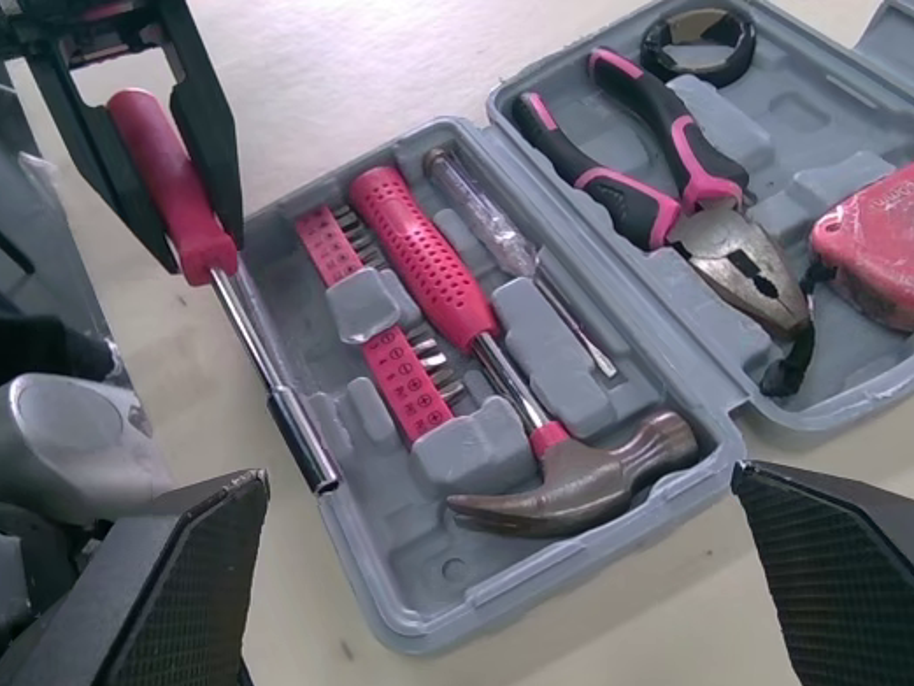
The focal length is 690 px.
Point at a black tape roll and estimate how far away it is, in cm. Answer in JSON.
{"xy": [700, 30], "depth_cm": 29.6}
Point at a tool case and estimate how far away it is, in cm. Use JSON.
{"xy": [400, 606], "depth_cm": 19.6}
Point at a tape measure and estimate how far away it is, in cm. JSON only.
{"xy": [906, 235], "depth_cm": 21.1}
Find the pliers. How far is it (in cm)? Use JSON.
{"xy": [707, 158], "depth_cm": 24.6}
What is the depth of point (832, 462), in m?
0.205
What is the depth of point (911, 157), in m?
0.235
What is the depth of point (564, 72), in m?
0.297
